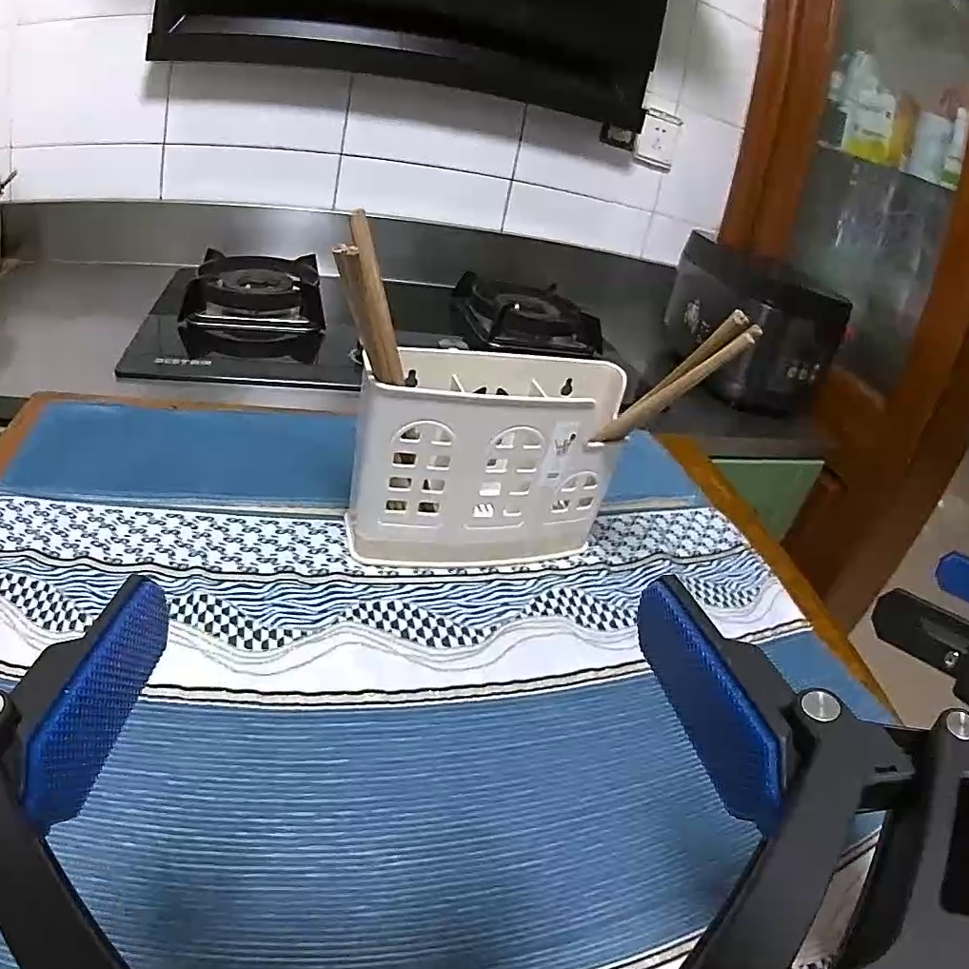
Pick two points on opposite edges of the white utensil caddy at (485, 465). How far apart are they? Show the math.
Real size ≈ 15.4 cm
Opposite edges: (478, 563), (494, 353)
Apparent size = sqrt((494 - 478)^2 + (563 - 353)^2) = 211 px
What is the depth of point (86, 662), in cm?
7.7
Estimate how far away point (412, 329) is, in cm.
89.3
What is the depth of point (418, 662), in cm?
34.1
